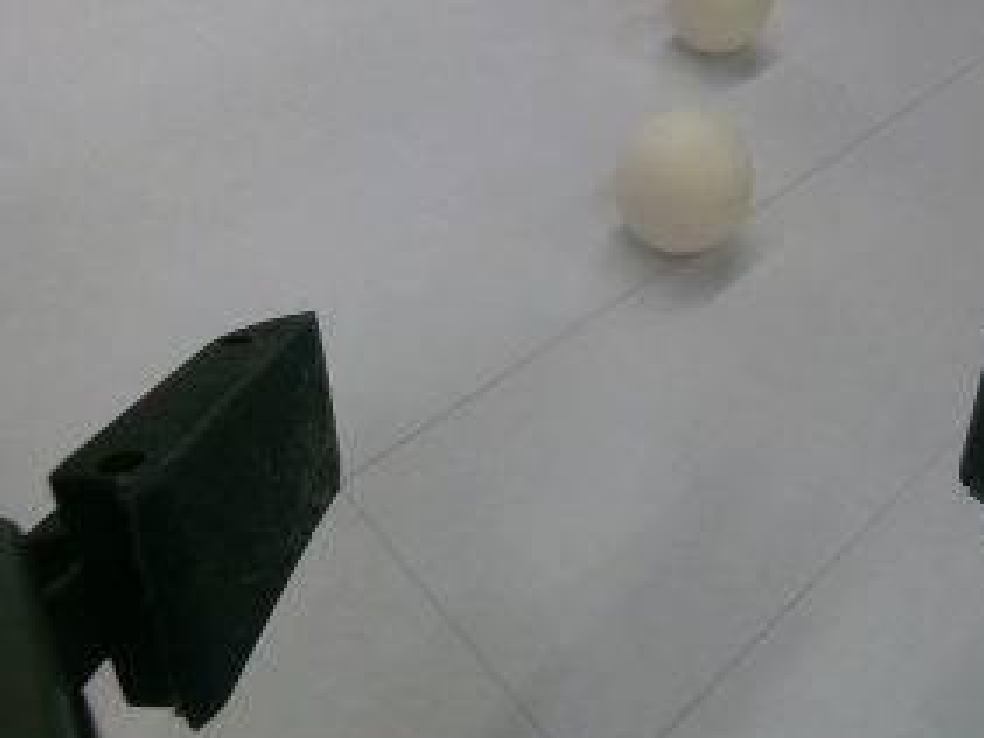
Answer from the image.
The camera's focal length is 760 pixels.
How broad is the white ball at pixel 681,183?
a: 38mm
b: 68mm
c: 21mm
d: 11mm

a

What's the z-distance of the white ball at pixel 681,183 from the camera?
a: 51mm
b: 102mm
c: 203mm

c

